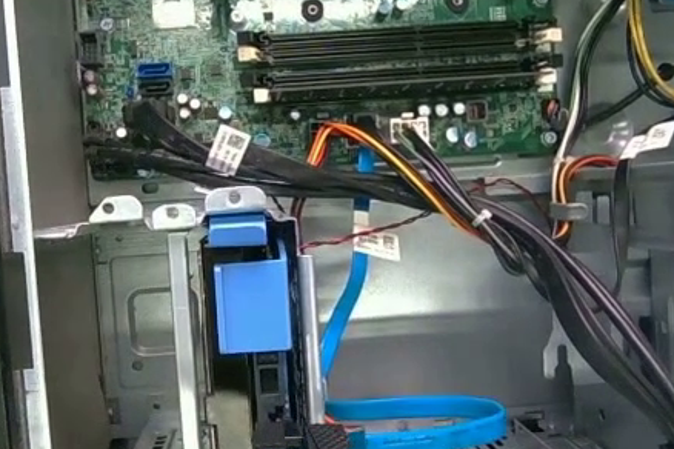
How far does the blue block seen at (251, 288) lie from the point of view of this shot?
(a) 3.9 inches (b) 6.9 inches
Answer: b
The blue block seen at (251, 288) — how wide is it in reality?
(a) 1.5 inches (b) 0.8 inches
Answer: b
